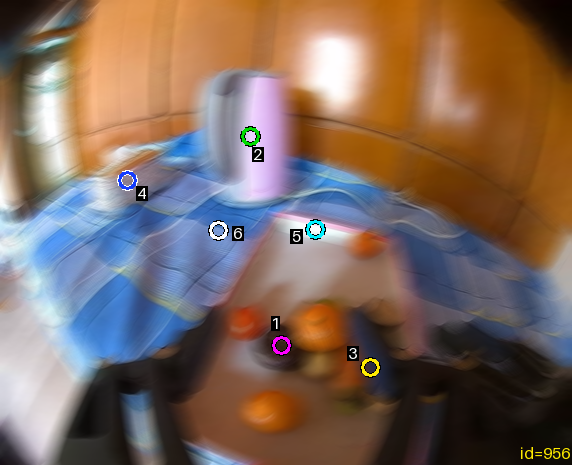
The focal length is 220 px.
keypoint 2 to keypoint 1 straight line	0.291 m
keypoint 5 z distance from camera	0.315 m
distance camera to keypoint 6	0.317 m
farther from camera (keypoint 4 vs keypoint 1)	Keypoint 4
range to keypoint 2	0.303 m
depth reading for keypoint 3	0.074 m
